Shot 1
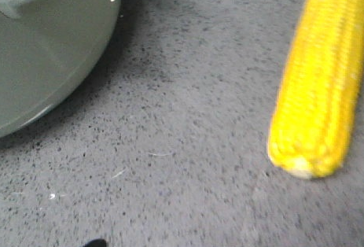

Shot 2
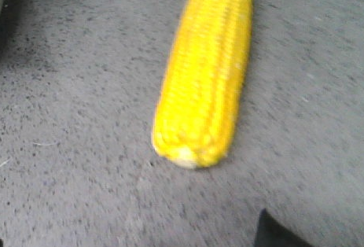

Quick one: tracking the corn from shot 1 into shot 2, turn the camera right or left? left
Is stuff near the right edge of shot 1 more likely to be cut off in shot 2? no
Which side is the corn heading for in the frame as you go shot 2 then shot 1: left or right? right
